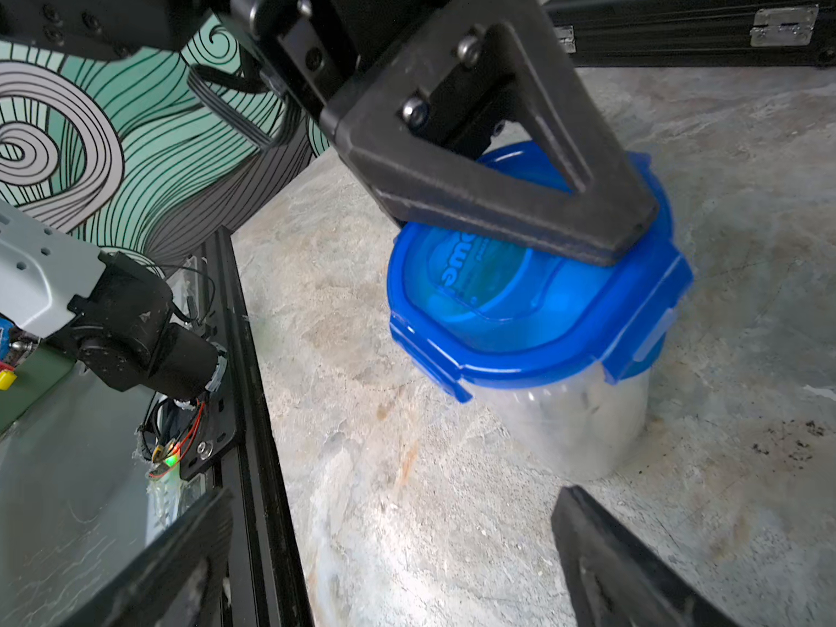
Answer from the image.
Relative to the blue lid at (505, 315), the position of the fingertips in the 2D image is lower.
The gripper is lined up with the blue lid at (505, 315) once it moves 3.5 centimeters to the right and 3.3 centimeters up.
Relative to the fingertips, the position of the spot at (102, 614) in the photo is lower.
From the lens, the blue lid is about 11.2 centimeters away.
